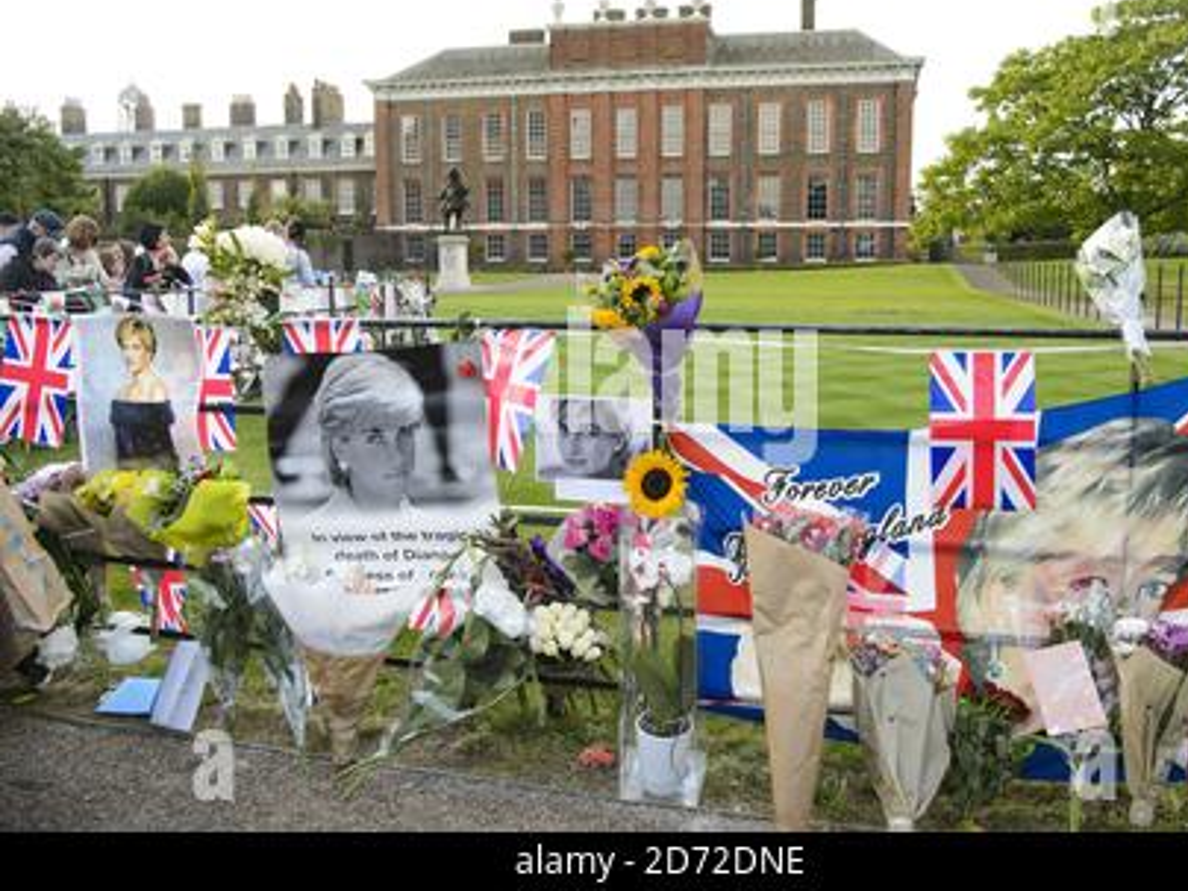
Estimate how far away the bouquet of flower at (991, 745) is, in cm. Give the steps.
Opposite edges: (990, 683), (976, 824)
Real size ≈ 39.8 cm
Size in pixels = √((990 - 976)² + (824 - 683)²) = 142 px
Focal length ≈ 1160 px
Depth = focal length · real size / size in pixels = 1160 · 39.8 / 142 = 325.1 cm
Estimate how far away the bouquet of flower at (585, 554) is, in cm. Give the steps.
Opposite edges: (595, 504), (595, 602)
Real size ≈ 32.6 cm
Size in pixels = 602 - 504 = 98 px
Depth = focal length · real size / size in pixels = 1160 · 32.6 / 98 = 385.9 cm
